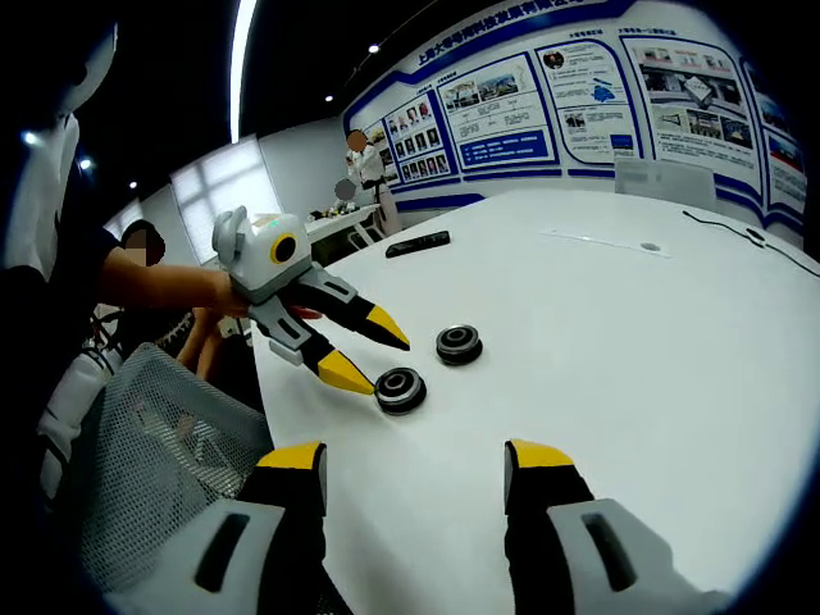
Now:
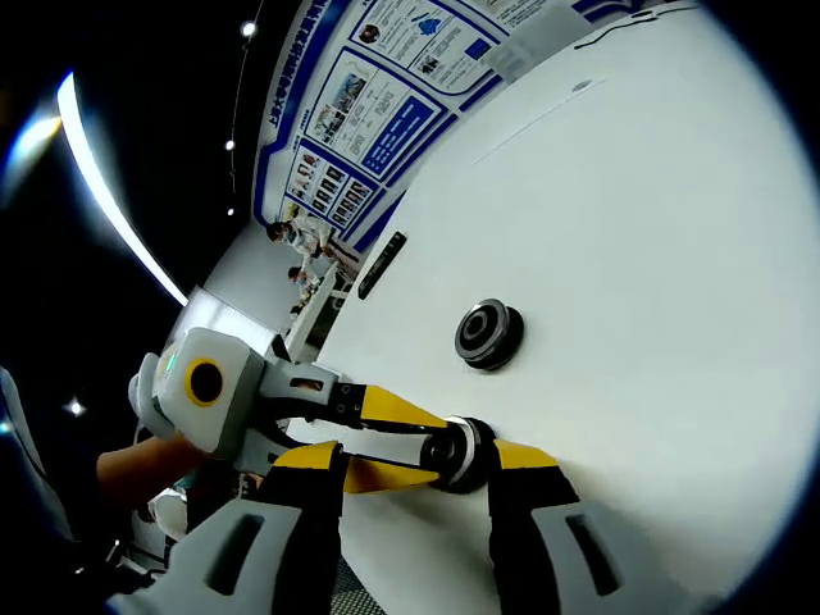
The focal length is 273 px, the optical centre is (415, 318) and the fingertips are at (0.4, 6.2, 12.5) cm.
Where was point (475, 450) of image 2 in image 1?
[410, 395]
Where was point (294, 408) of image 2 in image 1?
[316, 298]
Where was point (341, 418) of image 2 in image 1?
[344, 319]
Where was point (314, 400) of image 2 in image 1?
[339, 298]
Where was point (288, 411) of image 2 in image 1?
[309, 300]
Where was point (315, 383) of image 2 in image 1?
[342, 290]
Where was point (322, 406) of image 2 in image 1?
[341, 304]
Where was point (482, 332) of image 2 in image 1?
[457, 340]
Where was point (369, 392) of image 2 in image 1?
[375, 310]
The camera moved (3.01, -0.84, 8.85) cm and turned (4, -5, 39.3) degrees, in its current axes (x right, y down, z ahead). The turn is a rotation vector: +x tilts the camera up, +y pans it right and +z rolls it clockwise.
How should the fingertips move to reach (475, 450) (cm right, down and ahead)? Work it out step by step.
In image 1: (410, 395)
Lens distortion: too large to triangulate
Estimated depth ≈ 11.6 cm
Right of the camera ≈ 2.9 cm
Down from the camera ≈ 6.3 cm
From the fingertips = (right, down, depth) − fingertips = (2.9, 6.3, 11.6) − (0.4, 6.2, 12.5) = (2.5, 0.1, -0.9) cm
Between the fingers? maybe
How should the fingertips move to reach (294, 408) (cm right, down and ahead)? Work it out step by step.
In image 1: (316, 298)
Lens distortion: too large to triangulate
Estimated depth ≈ 15.2 cm
Right of the camera ≈ -7.6 cm
Down from the camera ≈ 5.6 cm
From the fingertips = (right, down, depth) − fingertips = (-7.6, 5.6, 15.2) − (0.4, 6.2, 12.5) = (-8.0, -0.6, 2.7) cm
Between the fingers? no
